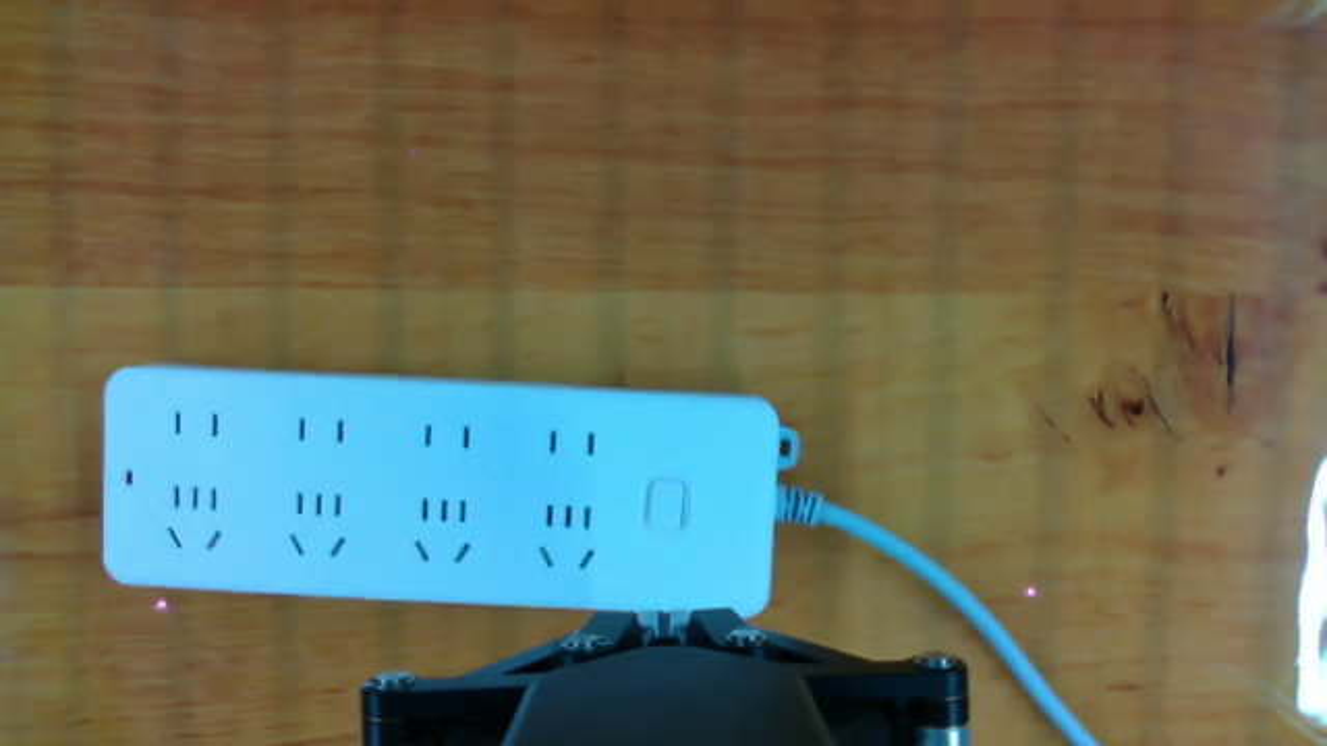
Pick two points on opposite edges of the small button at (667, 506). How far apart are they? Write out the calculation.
Real size ≈ 1.8 cm
Opposite edges: (667, 477), (667, 531)
Size in the image = 531 - 477 = 54 px
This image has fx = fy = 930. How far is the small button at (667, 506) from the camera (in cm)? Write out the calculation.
Distance from the camera = focal length × real size / size in the image = 930 × 1.8 / 54 = 31.0 cm
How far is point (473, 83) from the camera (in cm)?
33.1
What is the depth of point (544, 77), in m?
0.33
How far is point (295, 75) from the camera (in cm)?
33.2
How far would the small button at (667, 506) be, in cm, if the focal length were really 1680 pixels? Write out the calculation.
Distance from the camera = focal length × real size / size in the image = 1680 × 1.8 / 54 = 56.0 cm
